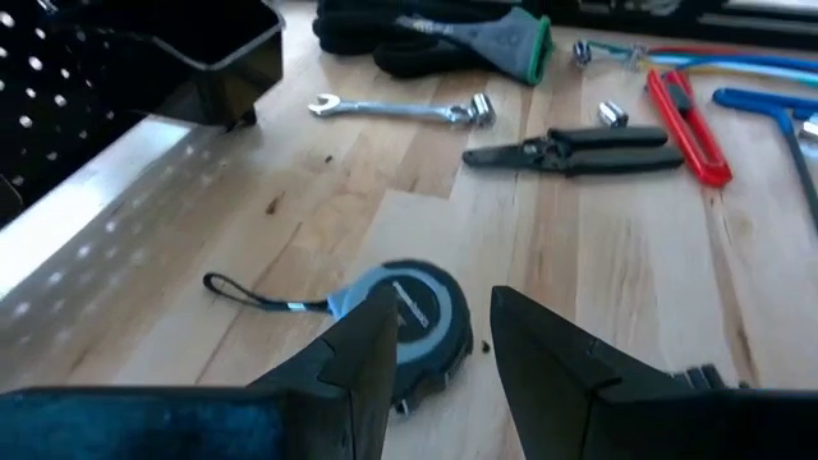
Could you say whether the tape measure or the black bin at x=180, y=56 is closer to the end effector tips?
The answer is the tape measure.
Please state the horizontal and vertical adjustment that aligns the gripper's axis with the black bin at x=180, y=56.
To line the gripper up with the black bin at x=180, y=56 in its own frame, it should move 5.5 in to the left and 2.8 in up.
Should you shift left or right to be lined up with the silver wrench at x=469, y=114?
Right, that's it.
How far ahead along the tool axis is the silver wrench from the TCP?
Approx. 10.5 in.
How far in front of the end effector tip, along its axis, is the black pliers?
The black pliers: 8.6 in.
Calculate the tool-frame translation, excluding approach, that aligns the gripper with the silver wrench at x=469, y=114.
Move 1.5 in to the right and 1.2 in up.
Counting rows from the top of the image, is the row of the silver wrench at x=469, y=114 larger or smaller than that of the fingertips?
The row number is smaller for the silver wrench at x=469, y=114.
